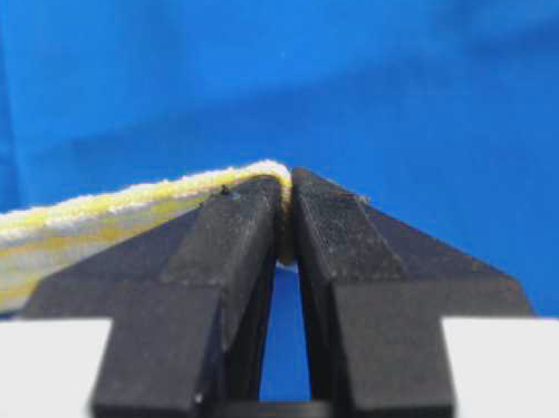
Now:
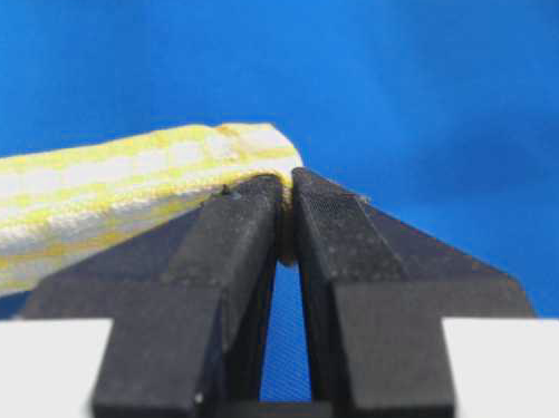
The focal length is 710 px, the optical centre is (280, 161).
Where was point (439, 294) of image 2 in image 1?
on the gripper
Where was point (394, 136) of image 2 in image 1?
hidden
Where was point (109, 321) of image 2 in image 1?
on the gripper
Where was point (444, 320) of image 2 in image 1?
on the gripper
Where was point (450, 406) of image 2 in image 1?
on the gripper
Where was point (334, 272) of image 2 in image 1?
on the gripper
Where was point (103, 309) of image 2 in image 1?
on the gripper
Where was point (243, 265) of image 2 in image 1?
on the gripper
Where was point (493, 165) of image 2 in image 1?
out of view
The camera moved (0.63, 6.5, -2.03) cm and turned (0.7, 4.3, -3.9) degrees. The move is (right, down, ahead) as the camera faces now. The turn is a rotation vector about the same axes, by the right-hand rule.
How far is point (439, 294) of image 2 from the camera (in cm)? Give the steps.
In image 1: it moves with the camera, so can't triangulate
Depth ≈ 8.9 cm
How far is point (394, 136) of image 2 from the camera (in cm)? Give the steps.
In image 1: hidden, so can't triangulate
Depth ≈ 28.0 cm
